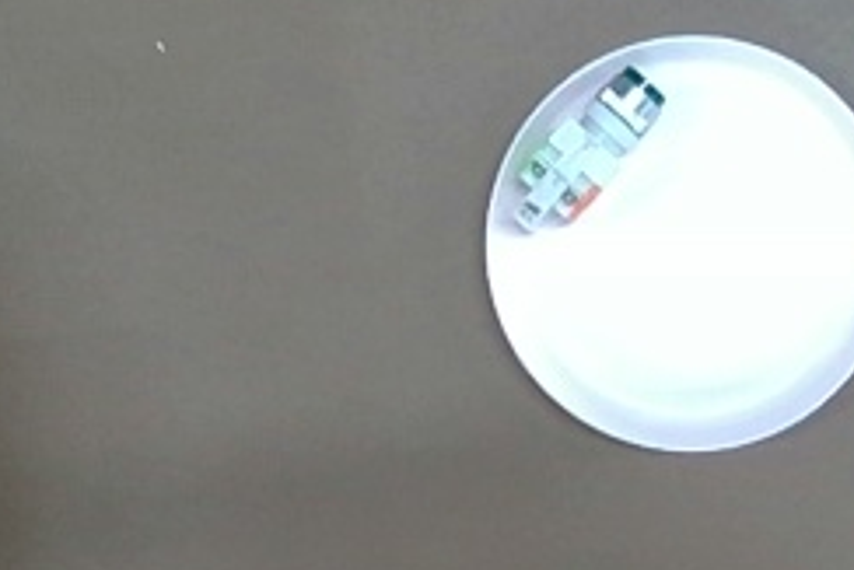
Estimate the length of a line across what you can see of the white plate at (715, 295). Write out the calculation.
True size ≈ 18.4 cm
Edge pixels: (691, 36), (691, 449)
Apparent size = 449 - 36 = 413 px
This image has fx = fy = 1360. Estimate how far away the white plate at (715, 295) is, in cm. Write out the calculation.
Depth = focal length · true size / apparent size = 1360 · 18.4 / 413 = 60.6 cm
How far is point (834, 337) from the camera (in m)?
0.619
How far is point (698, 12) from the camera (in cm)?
60.7
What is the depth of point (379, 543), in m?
0.648
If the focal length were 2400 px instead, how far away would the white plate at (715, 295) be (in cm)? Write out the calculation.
Depth = focal length · true size / apparent size = 2400 · 18.4 / 413 = 106.9 cm
